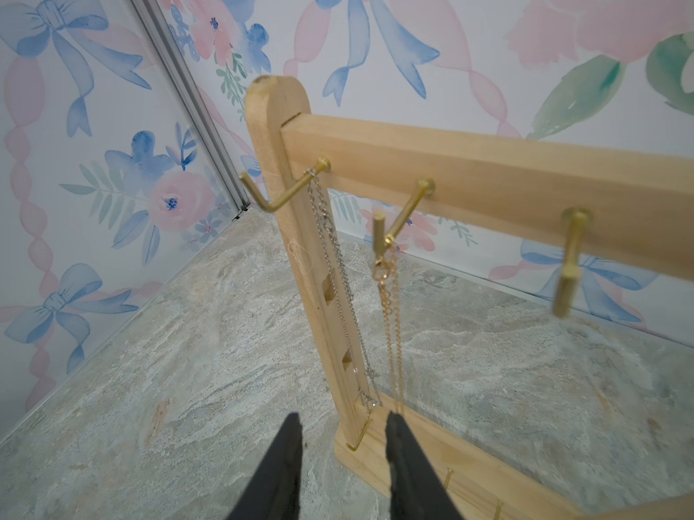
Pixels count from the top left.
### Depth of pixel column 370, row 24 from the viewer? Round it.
0.34 meters

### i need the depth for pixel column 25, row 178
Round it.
0.44 meters

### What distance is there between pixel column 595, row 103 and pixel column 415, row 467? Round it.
0.36 meters

